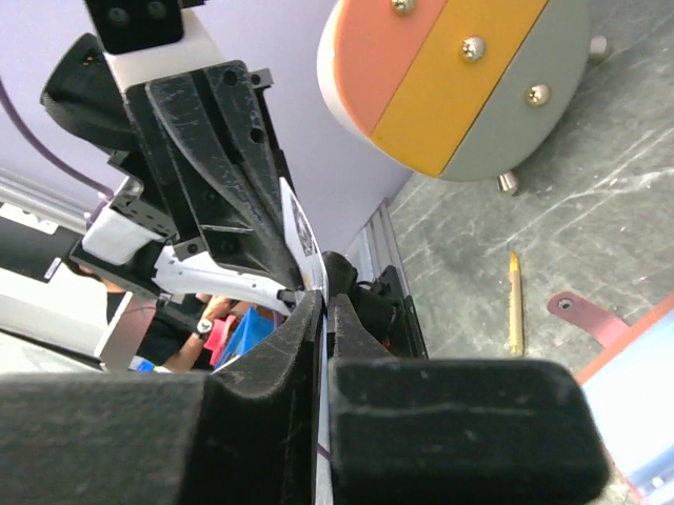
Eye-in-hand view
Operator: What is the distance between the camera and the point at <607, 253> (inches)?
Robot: 12.4 in
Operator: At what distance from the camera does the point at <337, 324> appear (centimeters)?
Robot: 10.7 cm
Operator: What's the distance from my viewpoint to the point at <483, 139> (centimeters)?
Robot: 39.6 cm
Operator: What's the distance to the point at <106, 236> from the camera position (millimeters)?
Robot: 461 mm
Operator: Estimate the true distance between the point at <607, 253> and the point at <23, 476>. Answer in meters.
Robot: 0.364 m
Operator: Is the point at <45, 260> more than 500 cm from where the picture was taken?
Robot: nope
